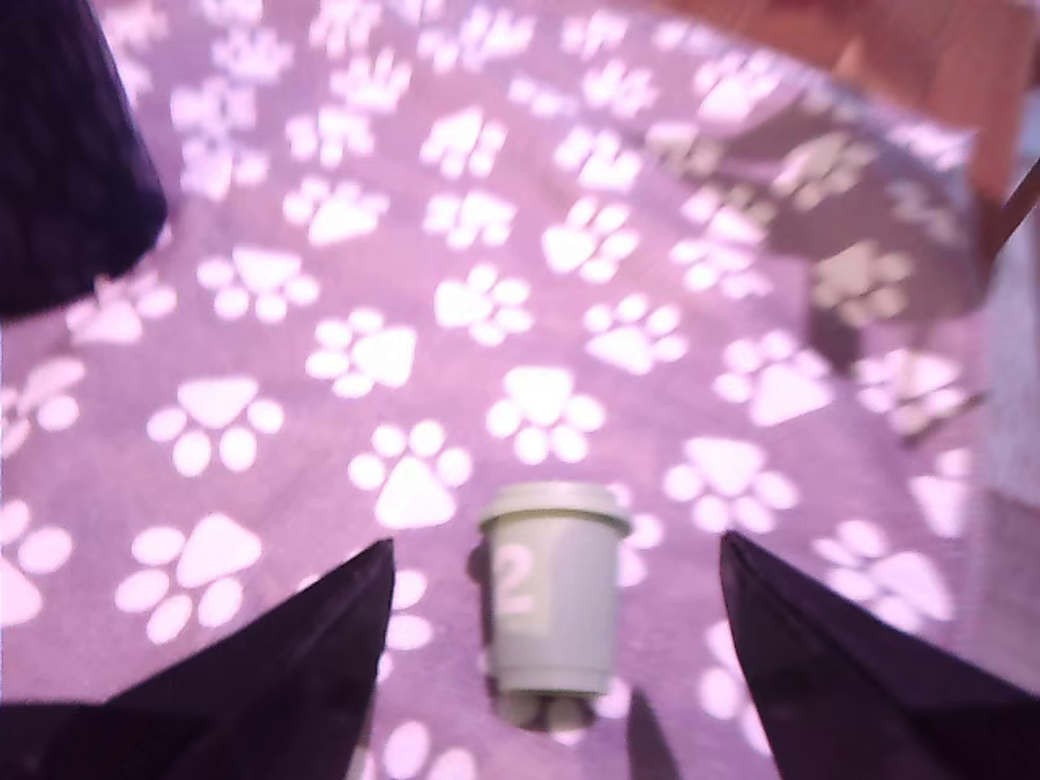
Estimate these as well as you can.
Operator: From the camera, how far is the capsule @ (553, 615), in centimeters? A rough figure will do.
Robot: The camera is 13 centimeters from the capsule @ (553, 615).
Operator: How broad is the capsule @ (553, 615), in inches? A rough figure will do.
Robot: Approximately 1 inch.
